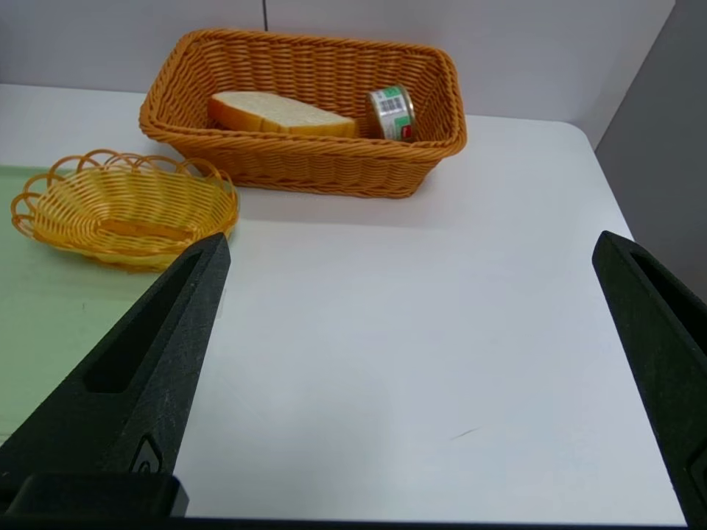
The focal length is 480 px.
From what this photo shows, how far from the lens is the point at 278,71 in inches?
21.42

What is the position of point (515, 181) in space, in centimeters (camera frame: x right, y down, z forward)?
(18.0, -9.3, 52.6)

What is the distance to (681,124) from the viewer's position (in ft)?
2.589

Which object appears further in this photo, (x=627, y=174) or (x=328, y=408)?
(x=627, y=174)

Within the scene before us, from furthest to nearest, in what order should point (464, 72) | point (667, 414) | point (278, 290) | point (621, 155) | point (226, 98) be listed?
point (621, 155)
point (464, 72)
point (226, 98)
point (278, 290)
point (667, 414)

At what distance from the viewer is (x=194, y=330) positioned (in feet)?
0.316

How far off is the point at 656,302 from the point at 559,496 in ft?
0.938

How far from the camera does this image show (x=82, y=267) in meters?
0.421

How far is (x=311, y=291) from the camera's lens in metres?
0.419

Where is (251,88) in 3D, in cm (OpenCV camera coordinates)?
(-11.8, -20.5, 55.8)

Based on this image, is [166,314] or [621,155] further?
[621,155]

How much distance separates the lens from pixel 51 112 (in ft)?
1.855

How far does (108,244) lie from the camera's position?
0.416 metres

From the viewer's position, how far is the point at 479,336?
1.299 feet

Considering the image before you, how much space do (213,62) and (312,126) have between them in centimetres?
17.0

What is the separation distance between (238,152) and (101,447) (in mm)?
397

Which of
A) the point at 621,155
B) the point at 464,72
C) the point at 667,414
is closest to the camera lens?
the point at 667,414

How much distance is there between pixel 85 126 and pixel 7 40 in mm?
136

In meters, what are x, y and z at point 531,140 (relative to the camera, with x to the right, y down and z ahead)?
(0.218, -0.153, 0.578)

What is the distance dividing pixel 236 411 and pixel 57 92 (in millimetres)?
485

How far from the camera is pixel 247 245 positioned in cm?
44.9

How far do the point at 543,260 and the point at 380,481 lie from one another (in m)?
0.260

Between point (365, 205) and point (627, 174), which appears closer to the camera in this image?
point (365, 205)
